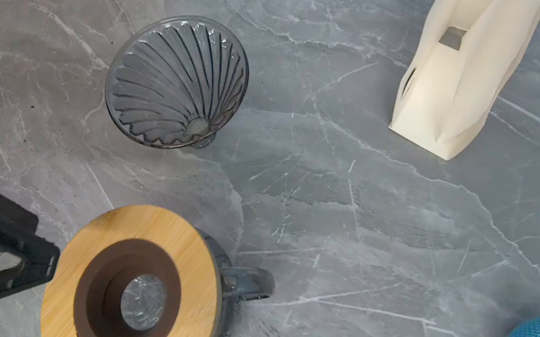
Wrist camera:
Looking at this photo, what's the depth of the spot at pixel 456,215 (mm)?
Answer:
Maybe 311 mm.
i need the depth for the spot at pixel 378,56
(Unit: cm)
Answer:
It's 36.9 cm away.
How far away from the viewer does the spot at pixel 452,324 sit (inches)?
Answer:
It's about 11.1 in away.
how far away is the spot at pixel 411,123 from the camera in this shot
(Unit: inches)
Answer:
It's roughly 12.6 in from the lens.
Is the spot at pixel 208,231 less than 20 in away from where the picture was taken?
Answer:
Yep.
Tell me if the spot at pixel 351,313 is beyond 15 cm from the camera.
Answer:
Yep.
